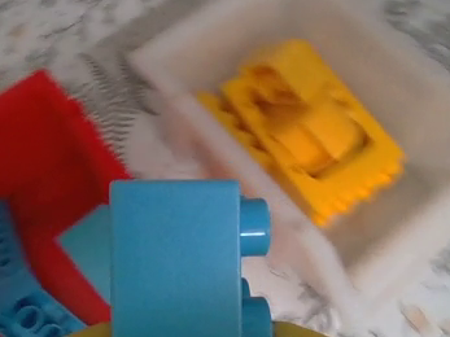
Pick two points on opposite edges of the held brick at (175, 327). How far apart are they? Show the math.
Real size ~ 2.4 cm
Edges: (112, 327), (271, 327)
Size in pixels = 271 - 112 = 159 px
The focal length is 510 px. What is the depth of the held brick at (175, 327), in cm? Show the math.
Distance = focal length * real size / size in pixels = 510 * 2.4 / 159 = 7.7 cm
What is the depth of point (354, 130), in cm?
27.3
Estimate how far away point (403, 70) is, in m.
0.269
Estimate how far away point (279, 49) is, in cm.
26.8
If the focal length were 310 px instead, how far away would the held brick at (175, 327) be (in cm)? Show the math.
Distance = focal length * real size / size in pixels = 310 * 2.4 / 159 = 4.7 cm
